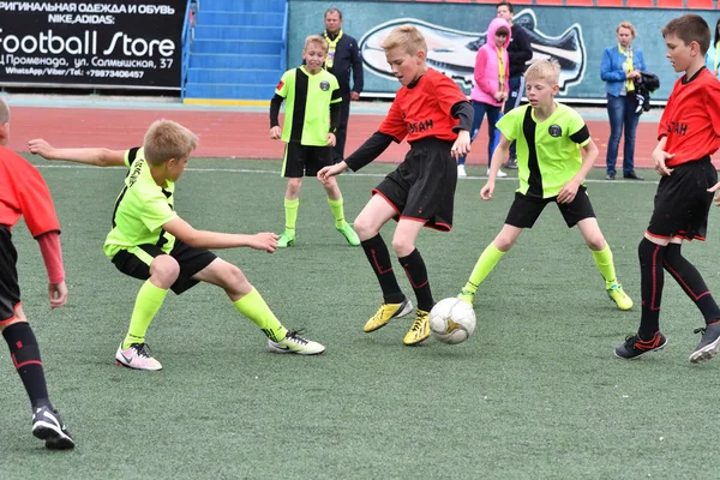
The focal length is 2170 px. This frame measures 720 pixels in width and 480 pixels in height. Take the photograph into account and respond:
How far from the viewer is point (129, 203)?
10.9m

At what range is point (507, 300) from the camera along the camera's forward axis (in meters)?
14.9

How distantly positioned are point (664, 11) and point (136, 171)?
3359 centimetres

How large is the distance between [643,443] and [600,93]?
35.0 meters

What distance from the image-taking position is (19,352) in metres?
8.52

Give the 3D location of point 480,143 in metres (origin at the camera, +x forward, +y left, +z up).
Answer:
(36.61, -2.03, 1.63)

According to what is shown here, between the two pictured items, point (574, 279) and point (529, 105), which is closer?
point (529, 105)

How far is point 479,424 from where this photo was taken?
9.37m

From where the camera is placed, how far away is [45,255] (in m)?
8.45

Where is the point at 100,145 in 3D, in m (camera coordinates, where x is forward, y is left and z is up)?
(32.22, 3.86, 1.40)

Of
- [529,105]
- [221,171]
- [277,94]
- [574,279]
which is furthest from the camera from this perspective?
[221,171]

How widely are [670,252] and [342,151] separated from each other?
639 inches

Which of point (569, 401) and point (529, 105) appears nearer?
point (569, 401)

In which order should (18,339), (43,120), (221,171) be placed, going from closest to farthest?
(18,339) < (221,171) < (43,120)

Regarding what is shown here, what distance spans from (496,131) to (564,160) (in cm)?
1515

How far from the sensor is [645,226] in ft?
70.2

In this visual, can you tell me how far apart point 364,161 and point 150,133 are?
3.22 meters

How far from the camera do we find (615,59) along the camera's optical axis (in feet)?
90.6

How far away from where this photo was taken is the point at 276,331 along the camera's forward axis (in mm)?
11573

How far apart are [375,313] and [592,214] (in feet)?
5.25

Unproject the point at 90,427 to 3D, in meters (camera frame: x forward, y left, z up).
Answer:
(9.08, 1.13, -0.79)

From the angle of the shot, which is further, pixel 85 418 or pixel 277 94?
pixel 277 94

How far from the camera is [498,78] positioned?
1088 inches
